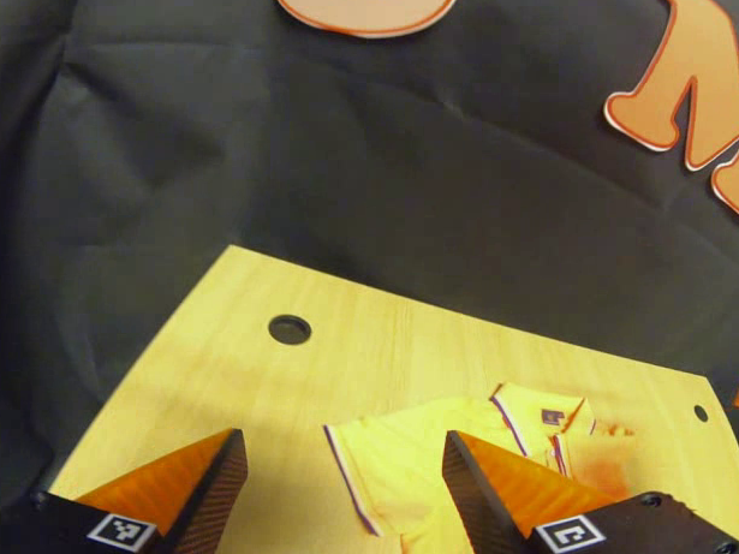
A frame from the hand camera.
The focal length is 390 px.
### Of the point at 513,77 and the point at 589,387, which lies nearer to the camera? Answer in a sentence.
The point at 513,77 is nearer.

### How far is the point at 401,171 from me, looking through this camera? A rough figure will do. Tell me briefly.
0.50 meters.

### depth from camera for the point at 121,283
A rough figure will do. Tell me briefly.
0.56 meters or so.

